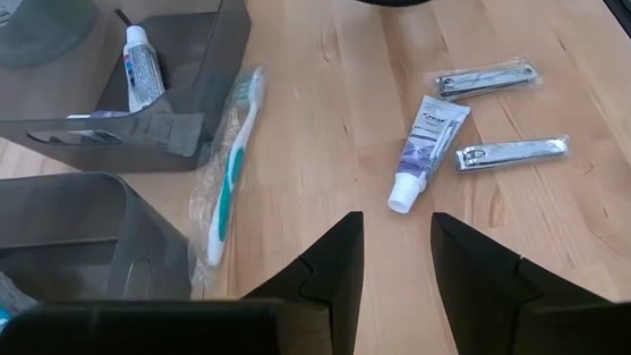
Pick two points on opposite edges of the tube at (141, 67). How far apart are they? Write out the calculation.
True size ≈ 2.8 cm
Endpoints: (124, 70), (158, 65)
Size in the image = √((158 - 124)² + (70 - 65)²) = 34 px
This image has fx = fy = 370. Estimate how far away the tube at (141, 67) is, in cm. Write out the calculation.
Distance = focal length · true size / size in the image = 370 · 2.8 / 34 = 30.5 cm
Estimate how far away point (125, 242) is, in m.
0.168
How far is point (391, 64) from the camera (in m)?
0.310
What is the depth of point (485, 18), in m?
0.326
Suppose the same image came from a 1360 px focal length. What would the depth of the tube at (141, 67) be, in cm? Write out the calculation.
Distance = focal length · true size / size in the image = 1360 · 2.8 / 34 = 112.0 cm
